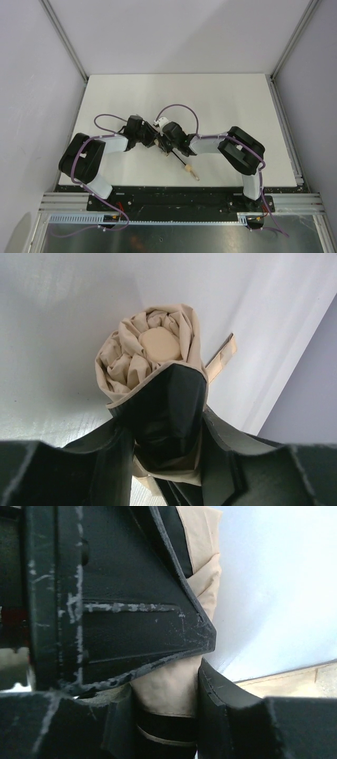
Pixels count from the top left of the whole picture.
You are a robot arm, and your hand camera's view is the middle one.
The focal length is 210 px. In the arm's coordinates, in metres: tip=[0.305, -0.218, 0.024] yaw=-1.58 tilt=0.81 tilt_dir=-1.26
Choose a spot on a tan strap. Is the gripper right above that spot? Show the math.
Tan strap: pixel (221, 357)
Going straight down, the gripper lands at: (145, 390)
Error right in the image: about 0.109 m
Error up in the image: about -0.017 m, after correcting for the viewing angle (in raw pixels, the point is above the landing spot)
Image right, in the arm's axes = (cos(yaw), sin(yaw)) = (cos(-1.58), sin(-1.58)) = (-0.009, -1.000)
Image up, in the arm's axes = (-sin(yaw), cos(yaw)) = (1.000, -0.009)
Move = error right * image right + error up * image up = 0.109 * (-0.009, -1.000) + (-0.017) * (1.000, -0.009) = (-0.018, -0.109) m
New position = tip + move = (0.305, -0.218) + (-0.018, -0.109) = (0.287, -0.327) m
Distance to move = sqrt((-0.018)^2 + (-0.109)^2) = 0.110 m
Lined up (within 0.02 m)? 0.110 >= 0.02, so no
